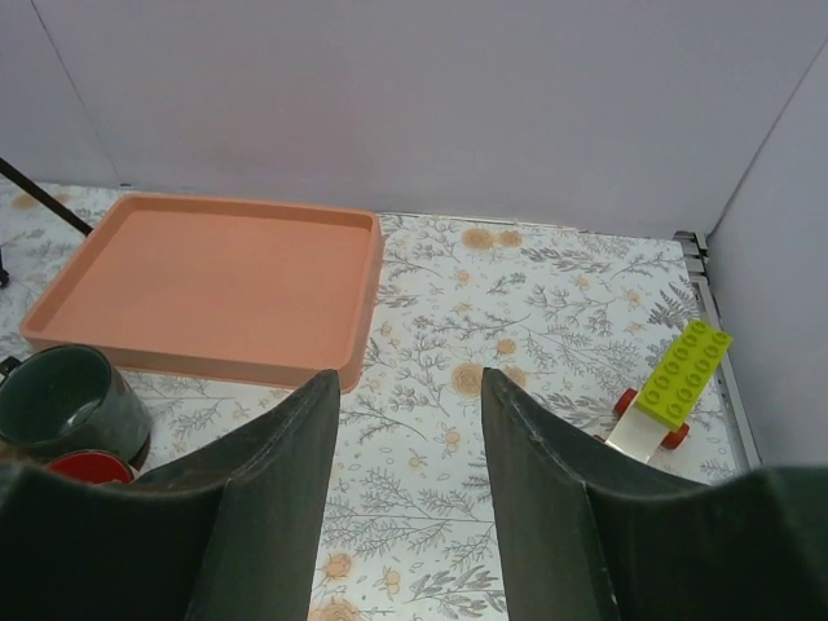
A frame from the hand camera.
Give the distance from the end effector fingertips to the dark green cup near 67,401. (in millimetres)

about 439 mm

what's the side-to-side gap from the fingers to the red cup near 93,466
(in millimetres)

left by 235 mm

How much further along its pointing direction must the tool tip go to reach the level of the red cup near 93,466? (in millimetres)

about 71 mm

